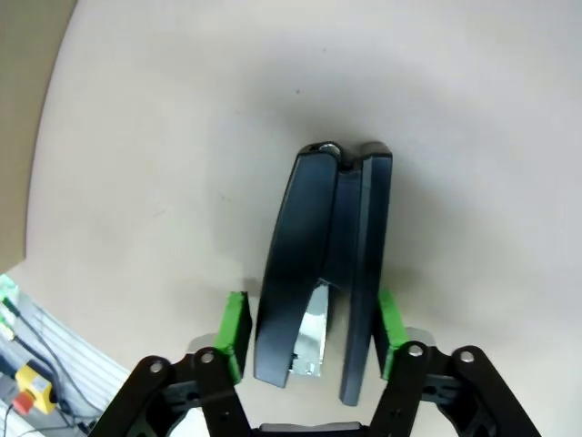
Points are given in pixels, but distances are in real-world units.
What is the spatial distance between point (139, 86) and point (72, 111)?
4.7 cm

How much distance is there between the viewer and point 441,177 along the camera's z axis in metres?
0.132

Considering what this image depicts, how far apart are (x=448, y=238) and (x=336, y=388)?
11.0cm

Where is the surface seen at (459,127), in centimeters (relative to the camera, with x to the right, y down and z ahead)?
(7.1, -4.2, 12.3)

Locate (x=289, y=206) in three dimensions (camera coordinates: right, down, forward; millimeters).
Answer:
(-1, -7, 117)

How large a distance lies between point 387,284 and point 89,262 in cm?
17.0

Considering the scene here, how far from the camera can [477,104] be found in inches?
4.67

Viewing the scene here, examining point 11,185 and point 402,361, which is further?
point 11,185

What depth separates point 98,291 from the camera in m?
0.183

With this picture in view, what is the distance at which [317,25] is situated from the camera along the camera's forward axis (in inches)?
4.60

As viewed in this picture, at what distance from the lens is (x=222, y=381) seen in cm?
9.2

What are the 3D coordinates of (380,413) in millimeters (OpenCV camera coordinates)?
(23, 49, 75)

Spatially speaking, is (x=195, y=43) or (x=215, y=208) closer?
(x=195, y=43)

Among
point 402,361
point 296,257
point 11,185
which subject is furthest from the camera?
point 11,185

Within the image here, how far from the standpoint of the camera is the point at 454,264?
0.146 meters

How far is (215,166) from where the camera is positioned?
14.4cm

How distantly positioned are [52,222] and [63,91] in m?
0.081

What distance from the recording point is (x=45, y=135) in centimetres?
14.9

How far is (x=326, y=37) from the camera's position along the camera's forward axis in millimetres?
118

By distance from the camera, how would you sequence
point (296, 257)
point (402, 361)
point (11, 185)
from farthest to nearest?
point (11, 185)
point (296, 257)
point (402, 361)

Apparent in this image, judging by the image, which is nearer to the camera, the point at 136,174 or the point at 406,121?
the point at 406,121

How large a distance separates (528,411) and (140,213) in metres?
0.298

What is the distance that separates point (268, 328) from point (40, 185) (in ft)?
0.528
